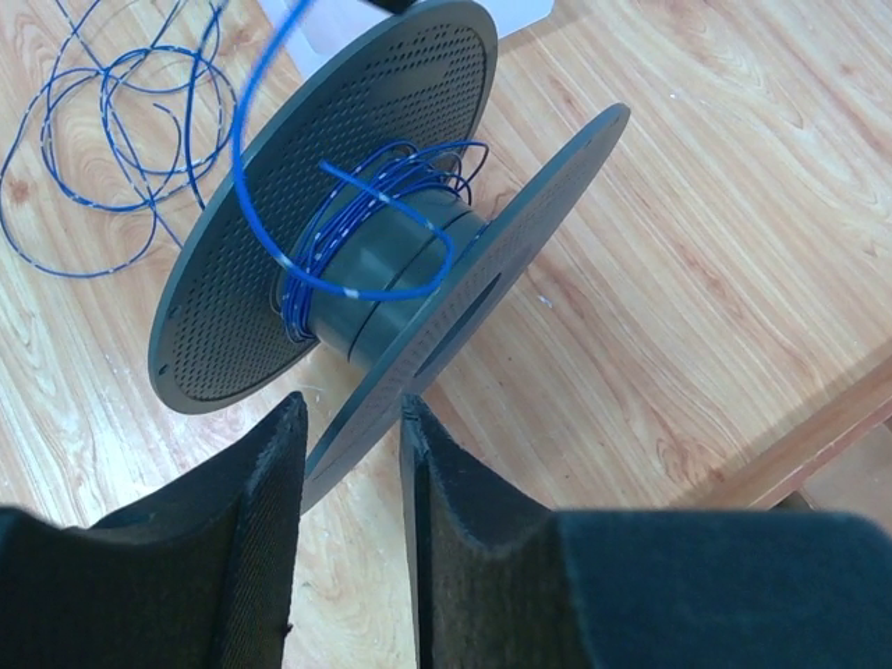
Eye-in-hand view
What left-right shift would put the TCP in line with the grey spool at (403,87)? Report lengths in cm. My estimate is 1.3 centimetres right.
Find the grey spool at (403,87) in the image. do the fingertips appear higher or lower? The fingertips are lower in the image.
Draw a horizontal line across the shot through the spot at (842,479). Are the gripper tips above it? Yes.
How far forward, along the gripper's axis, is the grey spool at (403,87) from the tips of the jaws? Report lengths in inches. Around 3.6 inches forward.
